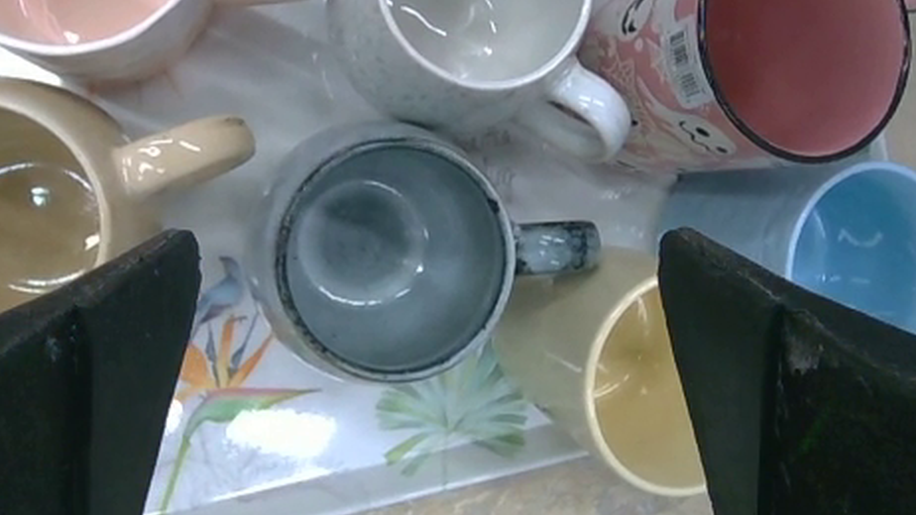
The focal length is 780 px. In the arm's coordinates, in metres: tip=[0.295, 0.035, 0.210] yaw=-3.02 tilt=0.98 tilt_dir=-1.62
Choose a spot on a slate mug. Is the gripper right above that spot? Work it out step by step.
Slate mug: at (387, 254)
Where the gripper would land: (325, 227)
Offset right in the image ~ 0.027 m
Offset up in the image ~ -0.011 m
Image right, in the arm's axes = (cos(yaw), sin(yaw)) = (cos(-3.02), sin(-3.02)) = (-0.993, -0.121)
Image up, in the arm's axes = (-sin(yaw), cos(yaw)) = (0.121, -0.993)
Move = offset right * image right + offset up * image up = 0.027 * (-0.993, -0.121) + (-0.011) * (0.121, -0.993) = (-0.028, 0.008) m
Goal = tip + move = (0.295, 0.035) + (-0.028, 0.008) = (0.267, 0.043) m
Distance to move = sqrt((-0.028)**2 + 0.008**2) = 0.029 m
Lined up (within 0.02 m)? 0.029 >= 0.02, so no
